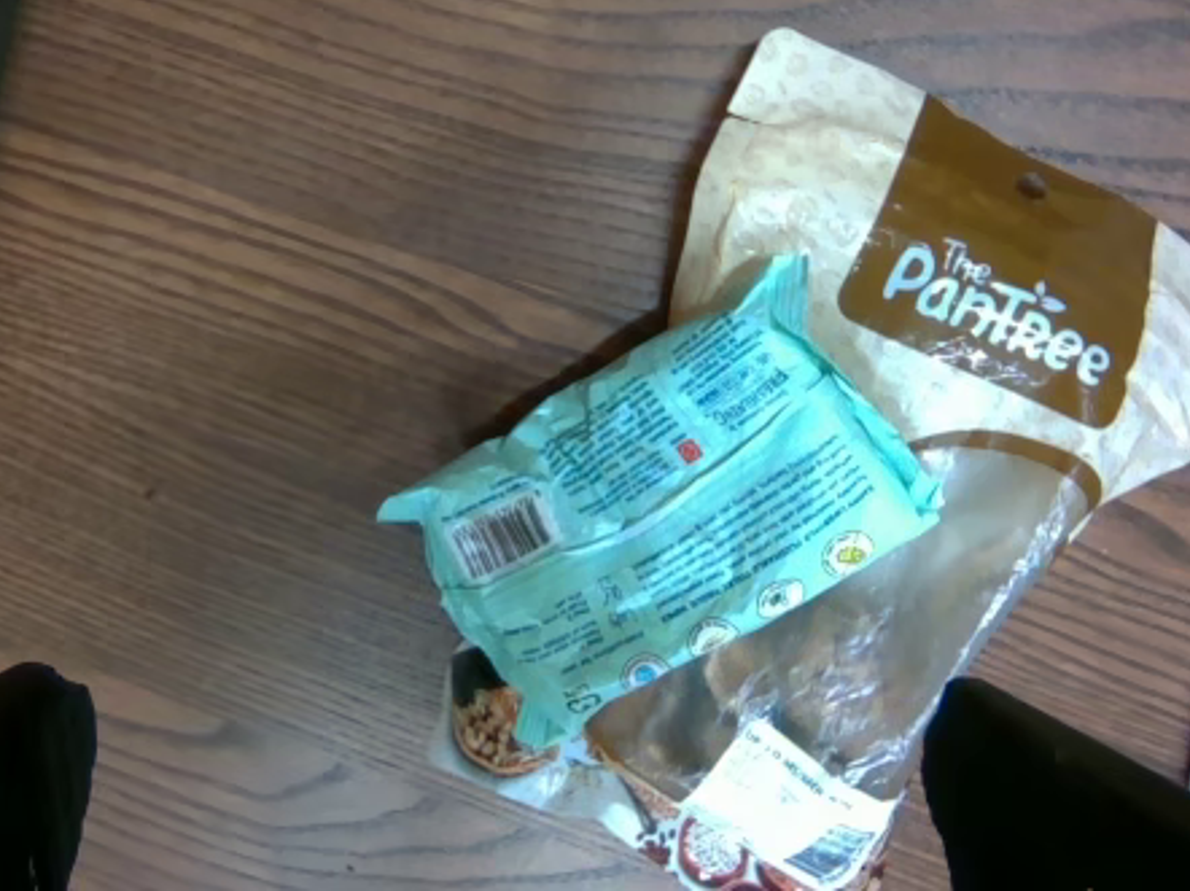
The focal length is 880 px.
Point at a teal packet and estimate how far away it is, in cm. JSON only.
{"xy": [701, 485], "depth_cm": 21.5}
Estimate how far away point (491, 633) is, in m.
0.226
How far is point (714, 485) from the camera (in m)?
0.213
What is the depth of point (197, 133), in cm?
25.9
